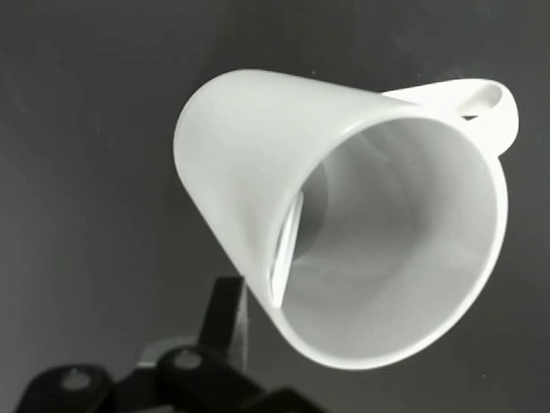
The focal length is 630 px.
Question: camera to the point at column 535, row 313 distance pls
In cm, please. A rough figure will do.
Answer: It's about 43 cm away.

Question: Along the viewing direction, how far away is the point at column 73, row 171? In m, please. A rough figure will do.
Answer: I'd estimate 0.27 m.

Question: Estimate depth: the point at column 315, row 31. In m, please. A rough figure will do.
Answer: 0.29 m from the camera.

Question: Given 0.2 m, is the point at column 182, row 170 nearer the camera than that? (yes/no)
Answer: no

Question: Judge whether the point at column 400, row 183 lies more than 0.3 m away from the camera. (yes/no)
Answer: no

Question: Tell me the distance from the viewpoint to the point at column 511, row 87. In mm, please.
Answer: Looks like 350 mm.

